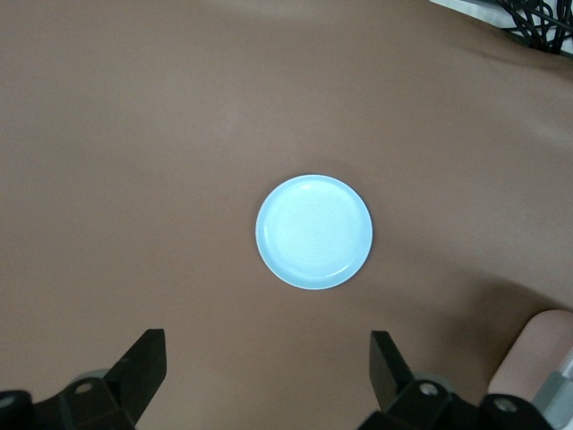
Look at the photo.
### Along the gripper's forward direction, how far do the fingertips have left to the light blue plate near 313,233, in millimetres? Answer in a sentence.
The light blue plate near 313,233 lies ahead of the gripper tips, along the gripper axis, by 404 millimetres.

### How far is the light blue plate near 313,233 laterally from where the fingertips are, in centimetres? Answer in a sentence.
The side offset from the fingertips to the light blue plate near 313,233 works out to 4.9 centimetres to the right.

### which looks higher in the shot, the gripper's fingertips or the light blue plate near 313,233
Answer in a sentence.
In the shot, the light blue plate near 313,233 appears higher than the gripper's fingertips.

